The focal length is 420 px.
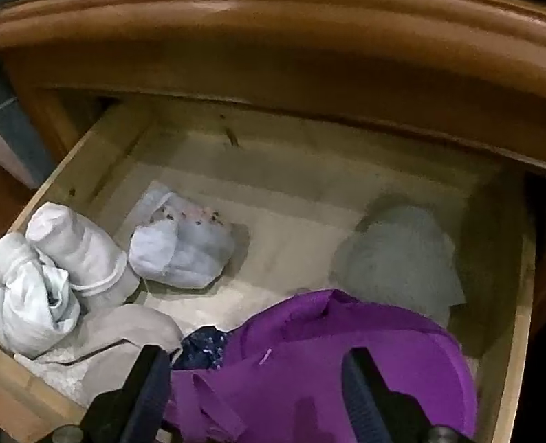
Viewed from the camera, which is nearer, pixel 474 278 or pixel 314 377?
pixel 314 377

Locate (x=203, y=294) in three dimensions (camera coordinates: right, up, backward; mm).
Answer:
(-52, -55, -311)

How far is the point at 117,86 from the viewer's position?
0.247m

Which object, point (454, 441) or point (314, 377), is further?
point (314, 377)

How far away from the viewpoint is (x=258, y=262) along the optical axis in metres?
0.324

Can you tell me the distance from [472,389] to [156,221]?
0.805 ft

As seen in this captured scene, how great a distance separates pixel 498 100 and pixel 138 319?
231 mm

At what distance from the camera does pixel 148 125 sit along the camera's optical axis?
1.346 feet

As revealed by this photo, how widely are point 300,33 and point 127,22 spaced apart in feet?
0.262

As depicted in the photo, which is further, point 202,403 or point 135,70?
point 135,70

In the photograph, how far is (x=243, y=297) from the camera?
0.306 metres

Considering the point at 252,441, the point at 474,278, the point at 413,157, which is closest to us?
the point at 252,441

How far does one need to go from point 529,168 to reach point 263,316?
16.7cm

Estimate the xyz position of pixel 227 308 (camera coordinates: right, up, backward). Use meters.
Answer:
(-0.033, -0.063, -0.302)

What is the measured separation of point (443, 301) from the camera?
0.256m

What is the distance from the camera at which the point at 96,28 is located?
172 mm

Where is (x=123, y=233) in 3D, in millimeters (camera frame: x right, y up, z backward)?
(-131, -10, -355)

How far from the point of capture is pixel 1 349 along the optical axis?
0.246 m

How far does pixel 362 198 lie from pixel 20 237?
266mm

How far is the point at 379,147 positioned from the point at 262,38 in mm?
224

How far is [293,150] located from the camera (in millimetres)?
387

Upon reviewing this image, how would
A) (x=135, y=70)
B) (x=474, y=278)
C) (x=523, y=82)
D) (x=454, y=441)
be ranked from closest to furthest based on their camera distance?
(x=454, y=441), (x=523, y=82), (x=135, y=70), (x=474, y=278)

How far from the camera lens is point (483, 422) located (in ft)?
0.618
